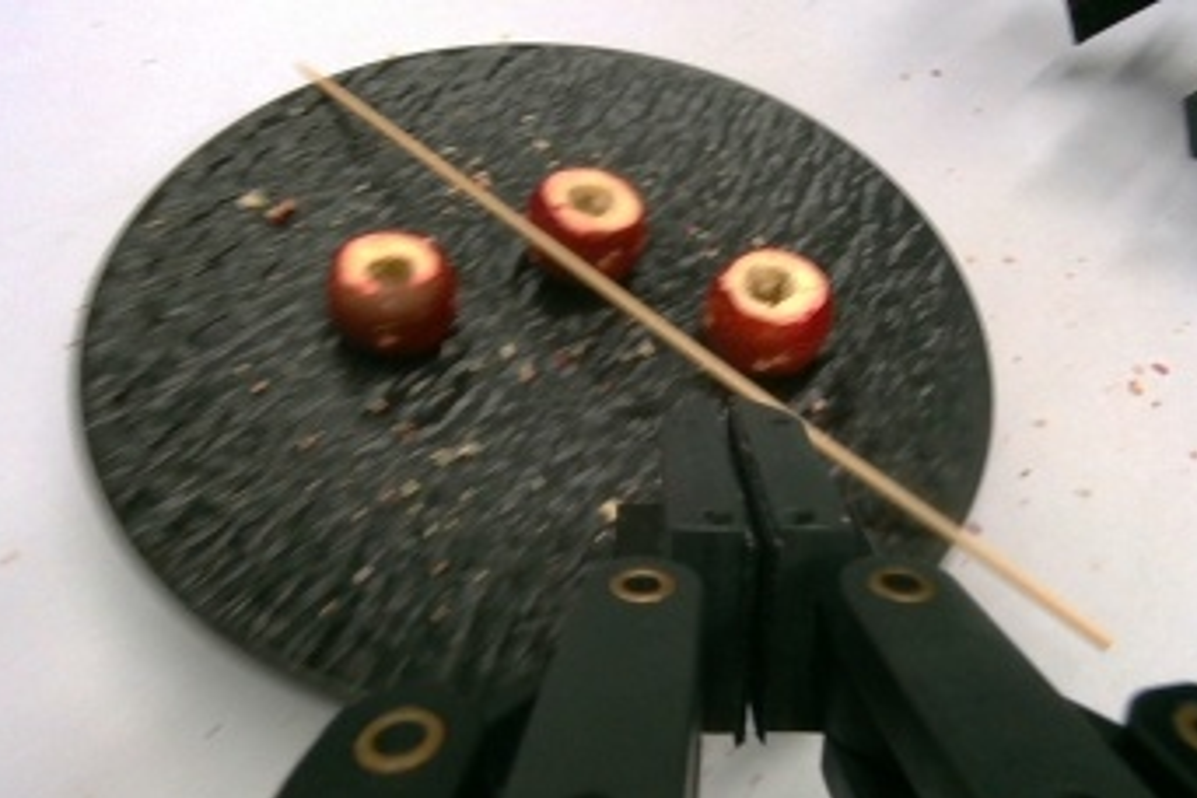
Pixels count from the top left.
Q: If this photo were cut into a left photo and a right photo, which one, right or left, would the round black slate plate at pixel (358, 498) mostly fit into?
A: left
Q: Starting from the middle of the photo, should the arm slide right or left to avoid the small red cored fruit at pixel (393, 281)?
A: right
